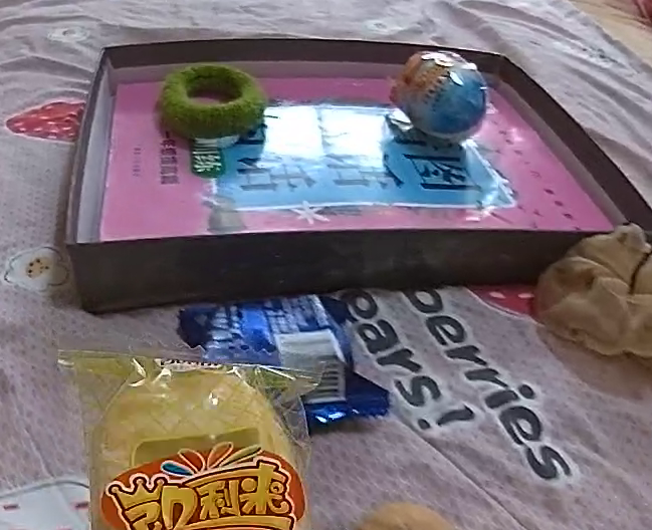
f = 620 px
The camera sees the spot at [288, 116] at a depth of 39 cm.
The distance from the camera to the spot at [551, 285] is 28 cm.
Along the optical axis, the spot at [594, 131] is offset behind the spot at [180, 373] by 32 cm.
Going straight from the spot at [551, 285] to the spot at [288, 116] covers 20 cm.
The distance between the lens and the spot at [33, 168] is 33 cm.
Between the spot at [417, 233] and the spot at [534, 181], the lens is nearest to the spot at [417, 233].
